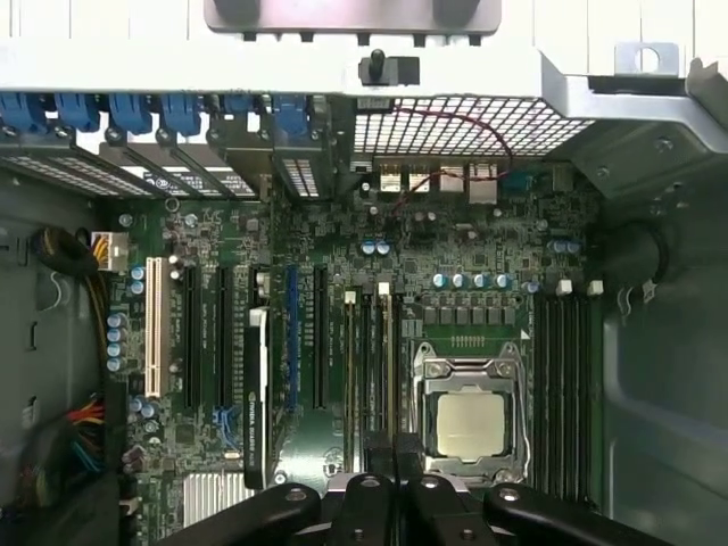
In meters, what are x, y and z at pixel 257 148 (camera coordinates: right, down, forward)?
(-0.042, -0.053, 0.183)

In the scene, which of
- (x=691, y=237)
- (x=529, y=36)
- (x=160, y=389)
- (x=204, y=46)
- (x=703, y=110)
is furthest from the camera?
(x=529, y=36)

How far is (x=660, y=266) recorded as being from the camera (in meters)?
0.24

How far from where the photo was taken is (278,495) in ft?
0.35

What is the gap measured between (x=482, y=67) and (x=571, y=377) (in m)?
0.22

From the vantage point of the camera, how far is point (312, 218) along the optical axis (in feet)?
0.96

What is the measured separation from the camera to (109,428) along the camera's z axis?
264mm

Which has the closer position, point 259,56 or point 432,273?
point 259,56

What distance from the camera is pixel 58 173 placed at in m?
0.22

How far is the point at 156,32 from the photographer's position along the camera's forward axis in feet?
1.01

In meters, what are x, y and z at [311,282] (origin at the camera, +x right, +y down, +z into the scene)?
(-0.033, 0.002, 0.291)

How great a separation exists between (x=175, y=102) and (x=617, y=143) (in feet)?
0.64

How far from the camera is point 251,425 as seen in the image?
0.22m

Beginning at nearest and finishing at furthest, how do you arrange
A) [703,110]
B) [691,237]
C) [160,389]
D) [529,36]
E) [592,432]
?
1. [703,110]
2. [691,237]
3. [160,389]
4. [592,432]
5. [529,36]

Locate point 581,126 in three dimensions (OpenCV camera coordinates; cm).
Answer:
(10.5, -7.3, 21.4)

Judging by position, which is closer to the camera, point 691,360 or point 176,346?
point 691,360

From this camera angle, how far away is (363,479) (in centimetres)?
12.2

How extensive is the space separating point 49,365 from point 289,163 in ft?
0.56

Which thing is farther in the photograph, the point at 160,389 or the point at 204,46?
the point at 160,389

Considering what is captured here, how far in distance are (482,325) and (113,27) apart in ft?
1.06

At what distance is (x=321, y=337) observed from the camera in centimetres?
28.9

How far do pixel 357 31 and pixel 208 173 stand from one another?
0.538 ft

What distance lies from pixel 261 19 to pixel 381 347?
0.24 meters
